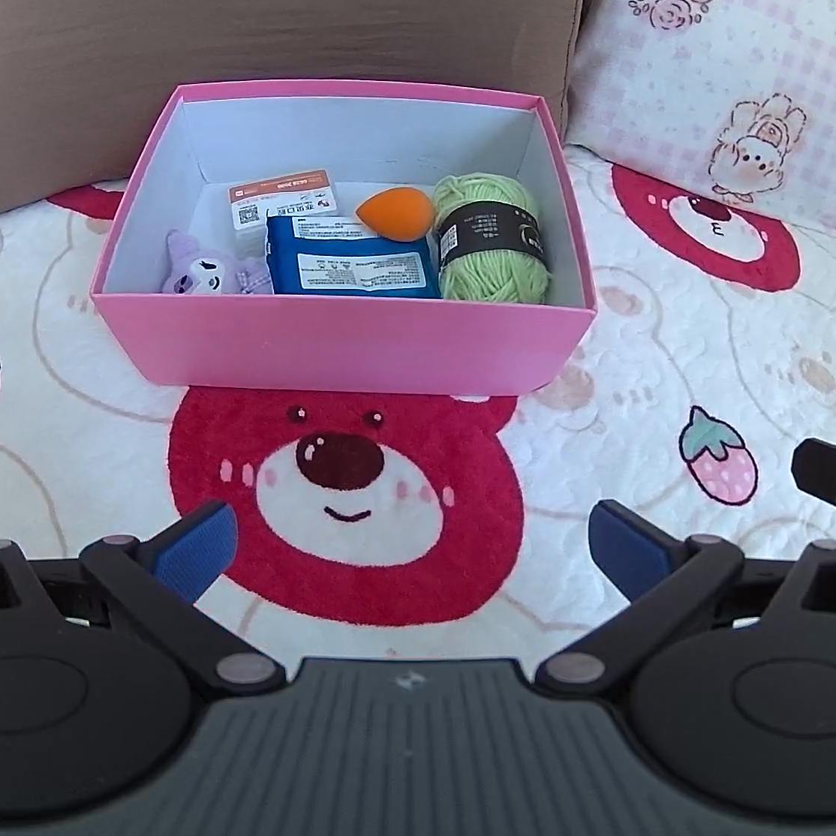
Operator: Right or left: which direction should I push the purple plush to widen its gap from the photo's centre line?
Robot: left
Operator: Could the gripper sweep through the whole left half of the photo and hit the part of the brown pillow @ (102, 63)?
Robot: yes
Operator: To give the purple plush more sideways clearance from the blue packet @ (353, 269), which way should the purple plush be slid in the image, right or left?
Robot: left
